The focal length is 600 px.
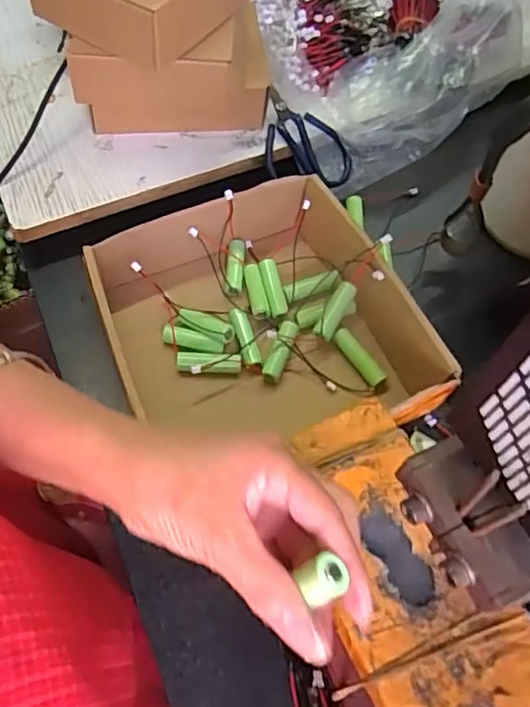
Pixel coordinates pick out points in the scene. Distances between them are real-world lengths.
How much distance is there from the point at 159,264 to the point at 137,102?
142 millimetres

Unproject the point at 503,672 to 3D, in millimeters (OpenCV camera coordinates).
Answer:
(102, 136, 317)

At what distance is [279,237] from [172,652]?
12.79 inches

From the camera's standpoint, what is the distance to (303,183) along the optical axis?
488 millimetres

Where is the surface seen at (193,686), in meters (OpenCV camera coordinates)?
(-0.045, 0.189, 0.390)

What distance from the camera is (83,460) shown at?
282mm

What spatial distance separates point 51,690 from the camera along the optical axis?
257mm

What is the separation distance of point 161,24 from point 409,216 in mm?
288

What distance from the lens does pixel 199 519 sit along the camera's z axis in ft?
0.876

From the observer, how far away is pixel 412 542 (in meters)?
0.337

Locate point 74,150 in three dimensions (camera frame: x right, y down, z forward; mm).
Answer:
(-177, -190, 519)

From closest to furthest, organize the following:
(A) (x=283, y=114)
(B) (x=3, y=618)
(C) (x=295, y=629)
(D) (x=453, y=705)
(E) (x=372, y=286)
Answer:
(B) (x=3, y=618)
(C) (x=295, y=629)
(D) (x=453, y=705)
(E) (x=372, y=286)
(A) (x=283, y=114)

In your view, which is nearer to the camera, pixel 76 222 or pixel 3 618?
pixel 3 618

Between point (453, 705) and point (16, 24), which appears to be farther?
point (16, 24)

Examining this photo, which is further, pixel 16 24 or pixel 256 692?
pixel 16 24

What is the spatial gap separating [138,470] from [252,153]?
1.169 feet

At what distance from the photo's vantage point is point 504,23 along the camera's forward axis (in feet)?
1.794

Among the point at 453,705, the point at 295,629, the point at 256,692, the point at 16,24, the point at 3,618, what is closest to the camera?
the point at 3,618

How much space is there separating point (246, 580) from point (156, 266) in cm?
29.7

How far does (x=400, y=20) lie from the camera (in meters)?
0.588

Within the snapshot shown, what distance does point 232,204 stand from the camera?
1.569 feet

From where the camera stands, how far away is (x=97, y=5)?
405 mm

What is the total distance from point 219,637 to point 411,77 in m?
0.484
